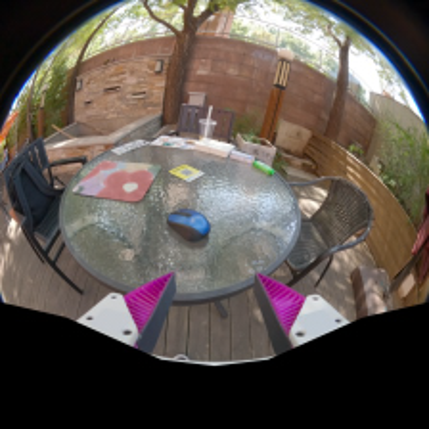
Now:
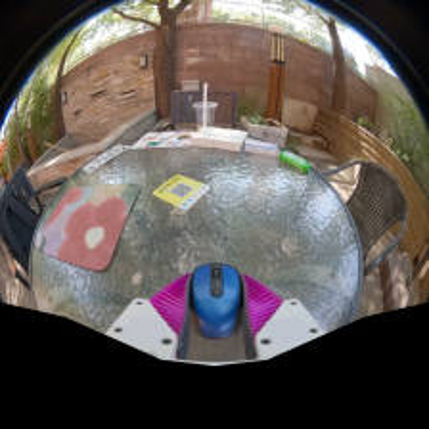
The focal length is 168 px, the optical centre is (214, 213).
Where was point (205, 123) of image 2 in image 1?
[206, 135]
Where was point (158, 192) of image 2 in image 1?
[172, 171]
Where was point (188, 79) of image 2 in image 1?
[195, 91]
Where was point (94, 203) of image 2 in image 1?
[128, 171]
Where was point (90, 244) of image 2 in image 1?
[128, 190]
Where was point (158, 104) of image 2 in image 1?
[164, 110]
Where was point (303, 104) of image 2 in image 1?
[298, 128]
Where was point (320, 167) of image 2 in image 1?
[304, 187]
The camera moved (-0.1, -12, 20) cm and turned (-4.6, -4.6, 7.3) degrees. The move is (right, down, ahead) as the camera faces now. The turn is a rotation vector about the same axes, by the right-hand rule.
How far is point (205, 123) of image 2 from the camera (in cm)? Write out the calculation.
In image 1: (206, 135)
Lens distortion: too large to triangulate
Estimated depth ~ 53.9 cm
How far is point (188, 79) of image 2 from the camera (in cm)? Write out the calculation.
In image 1: (195, 91)
Lens distortion: too large to triangulate
Estimated depth ~ 234.6 cm
